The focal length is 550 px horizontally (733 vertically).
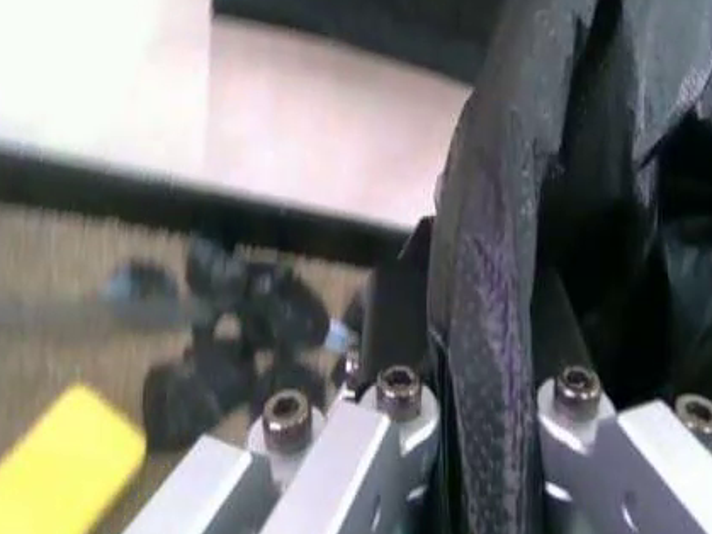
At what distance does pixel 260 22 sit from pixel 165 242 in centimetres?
22.0

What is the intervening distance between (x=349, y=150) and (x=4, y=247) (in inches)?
11.90

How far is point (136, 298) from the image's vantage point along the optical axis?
1.633 ft

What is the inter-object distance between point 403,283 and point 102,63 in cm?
41.3

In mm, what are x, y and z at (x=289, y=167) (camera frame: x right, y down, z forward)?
(-61, -72, 536)

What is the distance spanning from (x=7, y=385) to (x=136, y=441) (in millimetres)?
105

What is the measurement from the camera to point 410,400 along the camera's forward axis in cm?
8.9

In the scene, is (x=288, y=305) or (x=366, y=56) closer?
(x=366, y=56)

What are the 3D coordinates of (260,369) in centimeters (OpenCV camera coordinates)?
(-8.5, 7.0, 51.6)

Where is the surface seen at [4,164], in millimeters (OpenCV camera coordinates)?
(-293, -65, 486)

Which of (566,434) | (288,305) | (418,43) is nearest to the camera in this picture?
(566,434)

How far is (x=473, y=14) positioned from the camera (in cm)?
41.8

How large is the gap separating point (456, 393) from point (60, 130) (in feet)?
1.573

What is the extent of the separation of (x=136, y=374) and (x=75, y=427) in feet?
0.222

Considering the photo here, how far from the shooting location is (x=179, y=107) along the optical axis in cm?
48.3

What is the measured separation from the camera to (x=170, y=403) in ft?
1.525

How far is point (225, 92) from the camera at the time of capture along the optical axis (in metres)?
0.479

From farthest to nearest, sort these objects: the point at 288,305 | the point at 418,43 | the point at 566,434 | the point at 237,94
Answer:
the point at 288,305, the point at 237,94, the point at 418,43, the point at 566,434

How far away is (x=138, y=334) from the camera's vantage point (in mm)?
493

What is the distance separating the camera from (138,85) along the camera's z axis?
1.526 ft

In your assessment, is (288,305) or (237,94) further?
(288,305)

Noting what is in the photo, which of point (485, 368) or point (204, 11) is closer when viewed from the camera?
point (485, 368)

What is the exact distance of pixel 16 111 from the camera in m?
0.464
